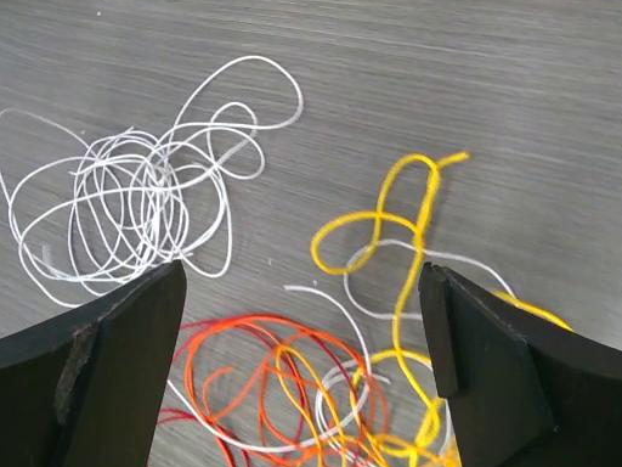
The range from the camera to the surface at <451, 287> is 13 cm.
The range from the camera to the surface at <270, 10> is 33 cm.
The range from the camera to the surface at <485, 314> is 10 cm.
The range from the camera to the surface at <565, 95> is 25 cm.
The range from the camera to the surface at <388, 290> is 28 cm.
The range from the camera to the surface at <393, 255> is 28 cm.
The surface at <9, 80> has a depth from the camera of 43 cm.
